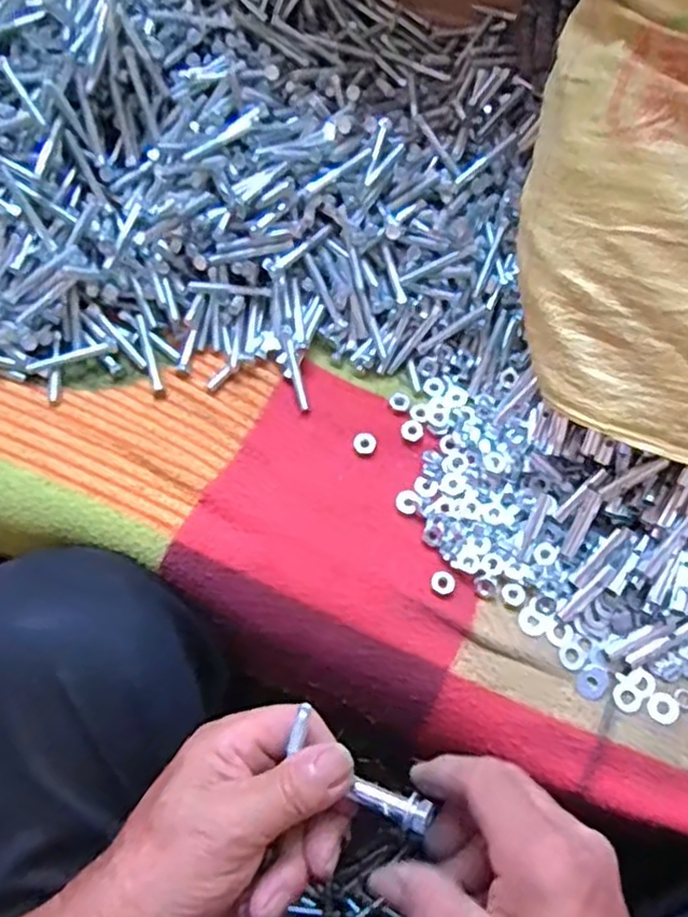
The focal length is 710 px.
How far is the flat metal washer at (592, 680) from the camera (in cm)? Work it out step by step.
Edges: (592, 663), (592, 700)
Actual size: about 2.2 cm
Size in pixels = 700 - 663 = 37 px
Depth = focal length * actual size / size in pixels = 710 * 2.2 / 37 = 42.2 cm
